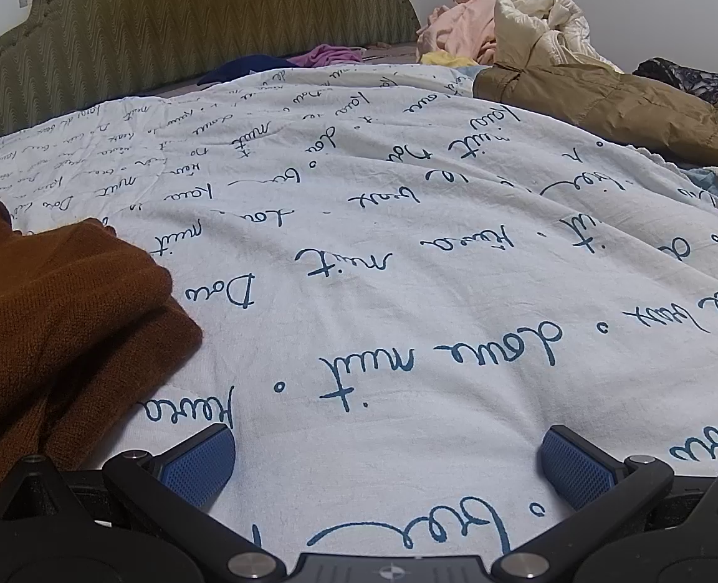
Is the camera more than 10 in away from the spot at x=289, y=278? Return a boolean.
false
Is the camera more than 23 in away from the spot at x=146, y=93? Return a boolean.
true
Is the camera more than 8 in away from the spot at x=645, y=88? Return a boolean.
true
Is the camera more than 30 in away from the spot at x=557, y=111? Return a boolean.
false
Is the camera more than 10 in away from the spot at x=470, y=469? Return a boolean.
false
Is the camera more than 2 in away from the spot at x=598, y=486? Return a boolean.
true
